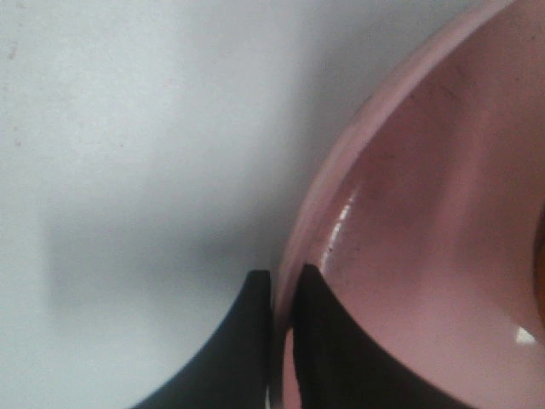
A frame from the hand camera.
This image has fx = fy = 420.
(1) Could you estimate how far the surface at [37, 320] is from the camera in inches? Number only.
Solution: 5.0
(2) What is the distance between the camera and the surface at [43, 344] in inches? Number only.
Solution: 5.1
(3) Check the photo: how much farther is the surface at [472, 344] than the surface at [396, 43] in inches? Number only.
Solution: 1.1
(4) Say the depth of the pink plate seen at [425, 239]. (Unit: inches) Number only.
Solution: 5.1
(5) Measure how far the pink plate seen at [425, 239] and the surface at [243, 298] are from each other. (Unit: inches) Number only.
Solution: 2.5
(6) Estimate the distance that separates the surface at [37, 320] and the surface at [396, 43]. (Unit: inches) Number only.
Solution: 5.1
